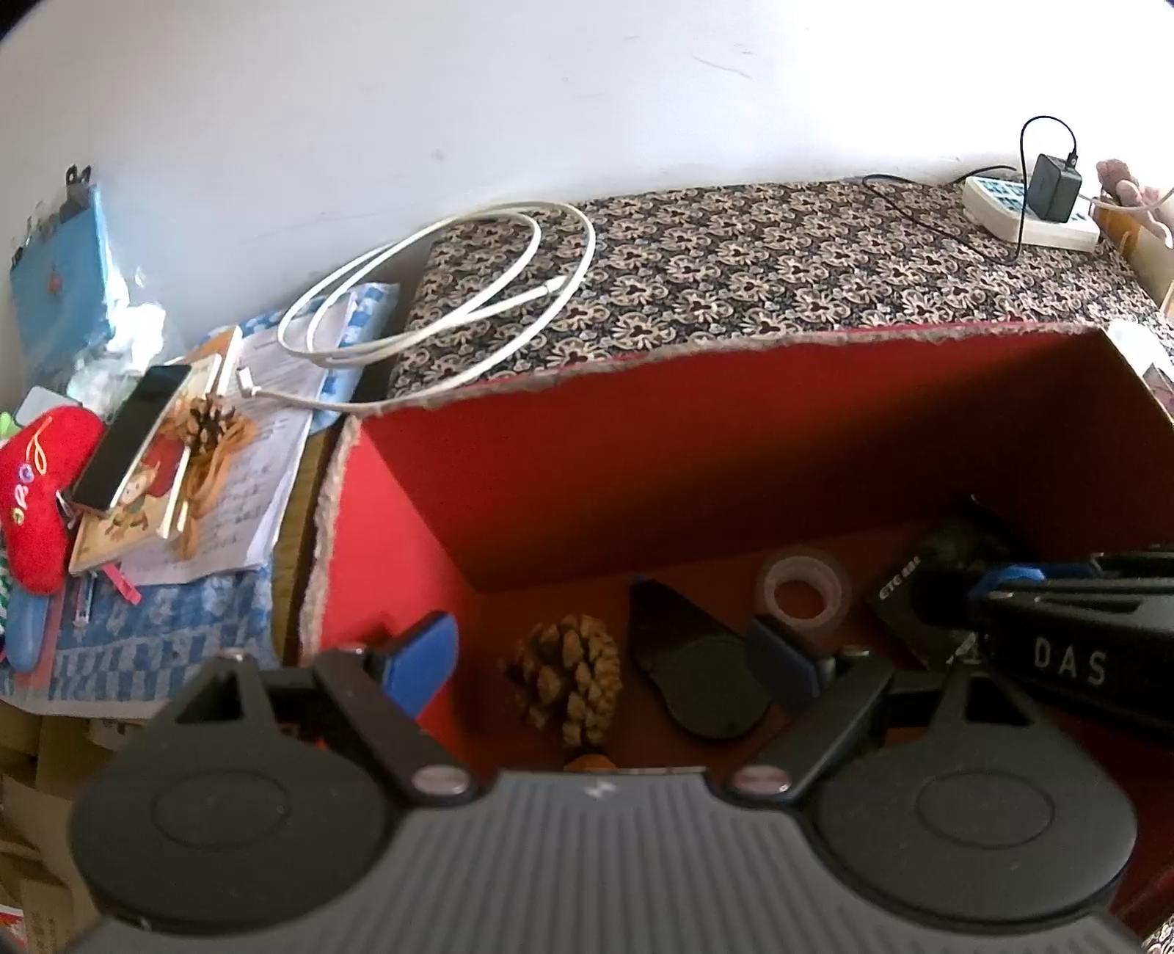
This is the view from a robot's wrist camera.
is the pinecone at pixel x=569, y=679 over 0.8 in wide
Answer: Yes.
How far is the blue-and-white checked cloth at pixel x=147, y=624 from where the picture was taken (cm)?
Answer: Approximately 27.9 cm.
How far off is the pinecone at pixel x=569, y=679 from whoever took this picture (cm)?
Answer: Approximately 18.1 cm.
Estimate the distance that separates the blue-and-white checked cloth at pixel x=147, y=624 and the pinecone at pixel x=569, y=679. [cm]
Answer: Approximately 33.2 cm.
